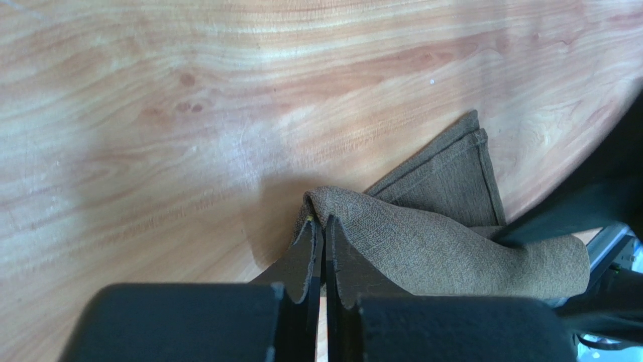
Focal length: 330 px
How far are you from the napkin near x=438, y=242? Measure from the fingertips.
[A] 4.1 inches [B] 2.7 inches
[B]
